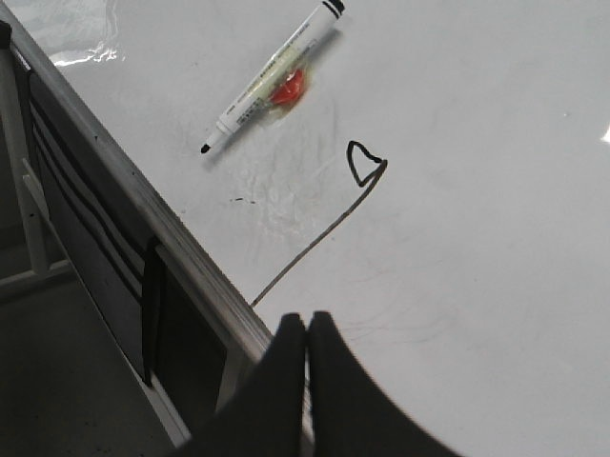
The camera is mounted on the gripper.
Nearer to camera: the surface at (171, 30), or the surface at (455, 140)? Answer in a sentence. In the comparison between the surface at (171, 30) and the surface at (455, 140), the closer to the camera is the surface at (455, 140).
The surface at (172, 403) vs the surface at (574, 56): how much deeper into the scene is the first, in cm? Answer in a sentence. Measured from the camera, the surface at (172, 403) sits behind the surface at (574, 56) by 37.8 centimetres.
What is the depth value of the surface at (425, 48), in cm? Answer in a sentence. From the lens, the surface at (425, 48) is about 29.9 centimetres away.
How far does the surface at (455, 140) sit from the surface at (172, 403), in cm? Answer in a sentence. As the crow flies, the surface at (172, 403) to the surface at (455, 140) is 54.0 centimetres.
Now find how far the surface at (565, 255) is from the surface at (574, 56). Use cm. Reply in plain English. Straight-line distance, the surface at (574, 56) to the surface at (565, 255): 11.2 centimetres.
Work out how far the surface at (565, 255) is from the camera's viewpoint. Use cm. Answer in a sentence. The surface at (565, 255) lies at roughly 23.3 centimetres from the camera.
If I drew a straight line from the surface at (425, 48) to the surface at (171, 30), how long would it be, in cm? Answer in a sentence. Taking depth into account, the surface at (425, 48) and the surface at (171, 30) are 23.1 centimetres apart.
